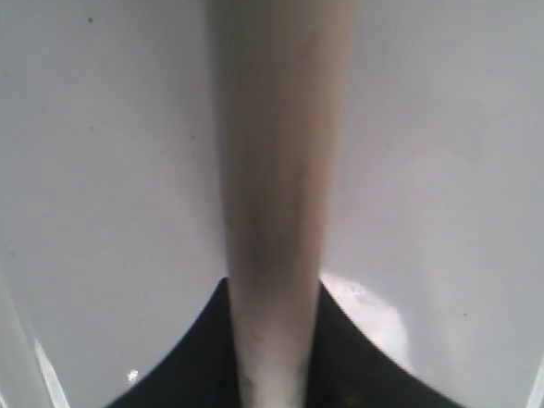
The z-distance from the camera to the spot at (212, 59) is 10.1 cm.
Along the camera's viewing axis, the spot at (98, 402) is 16.0 cm out.
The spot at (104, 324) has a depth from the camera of 14.3 cm.
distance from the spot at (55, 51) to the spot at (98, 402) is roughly 11.9 cm
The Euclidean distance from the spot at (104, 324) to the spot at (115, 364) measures 1.7 cm.
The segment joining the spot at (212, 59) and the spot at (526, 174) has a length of 8.1 cm.
